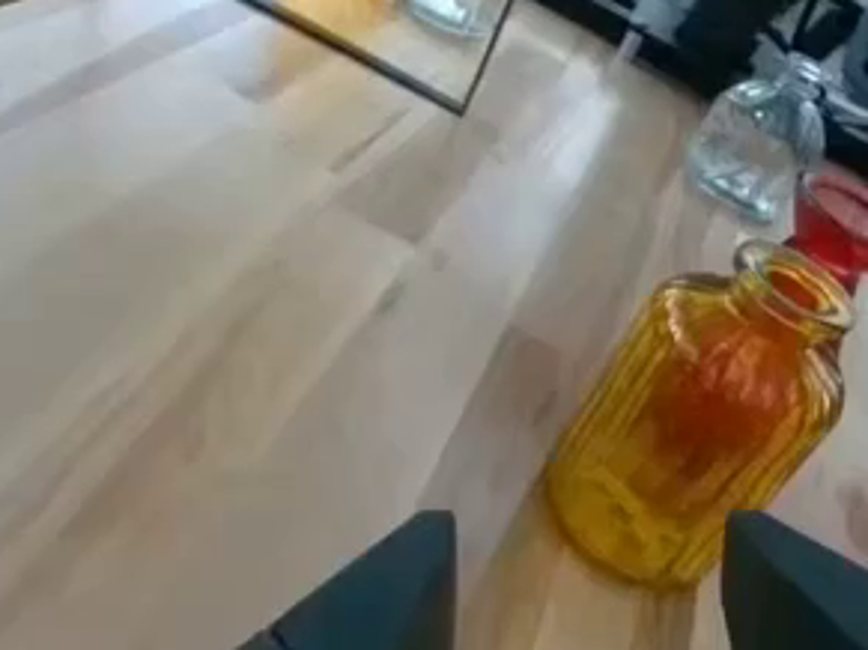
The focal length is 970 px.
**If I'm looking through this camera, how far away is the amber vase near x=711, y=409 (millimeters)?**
249

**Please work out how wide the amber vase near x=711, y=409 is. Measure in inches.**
2.3

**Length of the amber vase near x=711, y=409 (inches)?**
4.0

